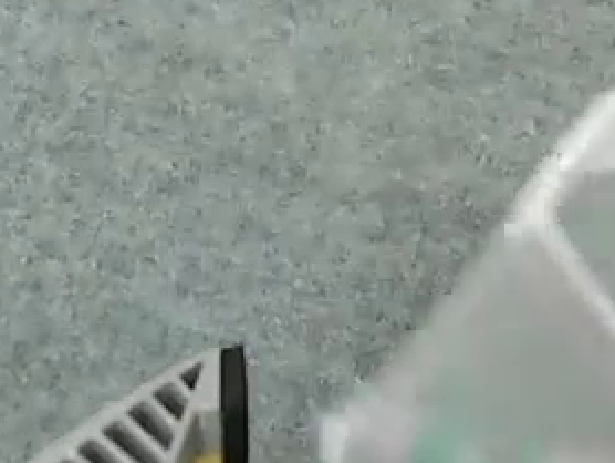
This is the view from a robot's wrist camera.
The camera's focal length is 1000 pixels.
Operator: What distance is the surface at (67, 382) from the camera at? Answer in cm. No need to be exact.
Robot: 30 cm
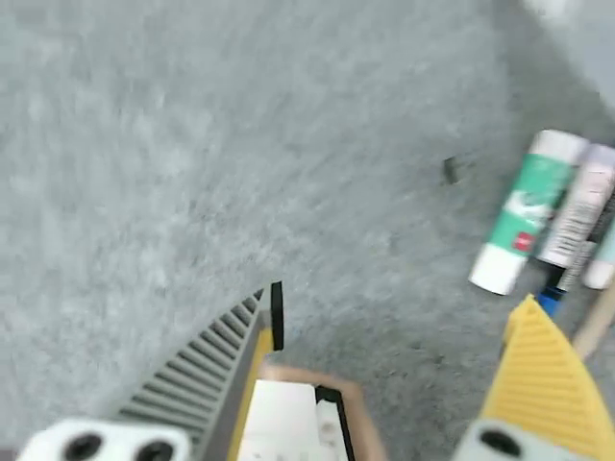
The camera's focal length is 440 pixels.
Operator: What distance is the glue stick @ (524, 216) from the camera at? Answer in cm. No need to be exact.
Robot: 21 cm
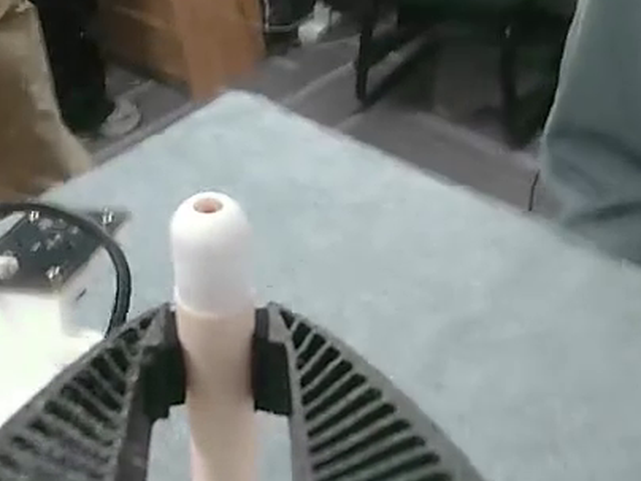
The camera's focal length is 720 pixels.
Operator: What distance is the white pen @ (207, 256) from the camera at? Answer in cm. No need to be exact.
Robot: 11 cm
